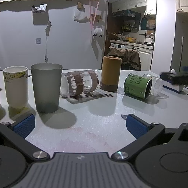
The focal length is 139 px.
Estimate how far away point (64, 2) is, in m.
1.144
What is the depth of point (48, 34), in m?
1.224
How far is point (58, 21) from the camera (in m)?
1.200
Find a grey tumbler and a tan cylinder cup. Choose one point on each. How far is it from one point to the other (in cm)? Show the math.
Grey tumbler: at (46, 87), depth ≈ 30.7 cm
Tan cylinder cup: at (111, 73), depth ≈ 48.3 cm
Offset across the image ≈ 19.1 cm
Depth offset = 48.3 - 30.7 = 17.6 cm
Distance = sqrt(offset across the image^2 + depth offset^2) = sqrt(19.1^2 + 17.6^2) = 26.0 cm
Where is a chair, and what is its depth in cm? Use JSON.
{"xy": [125, 57], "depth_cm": 144.9}
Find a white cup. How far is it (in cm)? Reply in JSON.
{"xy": [16, 86], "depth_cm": 30.3}
